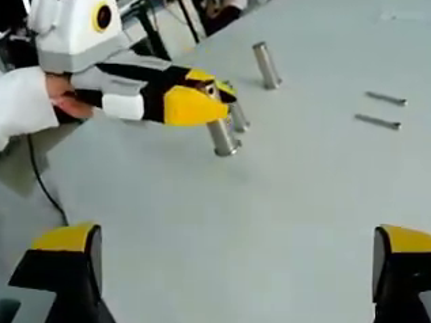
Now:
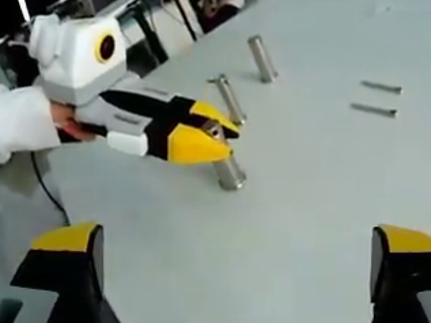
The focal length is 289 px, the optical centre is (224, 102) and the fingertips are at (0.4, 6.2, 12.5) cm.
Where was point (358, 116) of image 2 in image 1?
[362, 126]
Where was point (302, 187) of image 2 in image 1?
[304, 197]
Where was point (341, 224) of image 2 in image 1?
[344, 229]
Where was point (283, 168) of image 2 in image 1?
[285, 177]
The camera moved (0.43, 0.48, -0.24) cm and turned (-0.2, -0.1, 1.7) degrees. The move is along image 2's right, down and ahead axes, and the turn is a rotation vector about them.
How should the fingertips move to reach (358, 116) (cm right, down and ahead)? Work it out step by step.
Same point in image 1: (362, 126)
Lens distortion: too large to triangulate
Estimated depth ≈ 26.5 cm
Right of the camera ≈ 13.3 cm
Down from the camera ≈ 1.3 cm
From the fingertips = (right, down, depth) − fingertips = (13.3, 1.3, 26.5) − (0.4, 6.2, 12.5) = (12.9, -4.9, 14.0) cm
Would the fingertips close on that exact spot? no
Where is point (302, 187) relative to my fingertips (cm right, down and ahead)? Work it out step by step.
Same point in image 1: (304, 197)
Lens distortion: small
Without the rotation = (304, 197) rotated by (0.2, 0.1, -1.7) degrees = (307, 194)
Shift in y = 194 − 187 = 7 px, too small to triangulate
Estimated depth ≈ 22.3 cm
Right of the camera ≈ 6.4 cm
Down from the camera ≈ 7.0 cm
From the fingertips = (right, down, depth) − fingertips = (6.4, 7.0, 22.3) − (0.4, 6.2, 12.5) = (6.0, 0.8, 9.8) cm
Would the fingertips close on that exact spot? no
